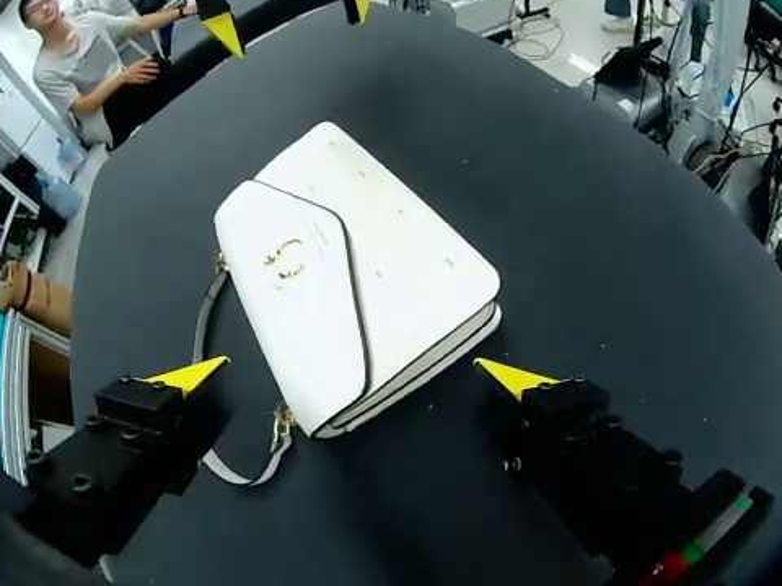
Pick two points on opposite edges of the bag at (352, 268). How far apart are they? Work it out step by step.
Actual span ≈ 12.9 cm
Endpoints: (258, 341), (431, 208)
Apparent span = √((431 - 258)² + (341 - 208)²) = 218 px
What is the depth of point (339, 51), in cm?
45.6
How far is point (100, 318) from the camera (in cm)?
34.9
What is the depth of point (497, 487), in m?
0.15
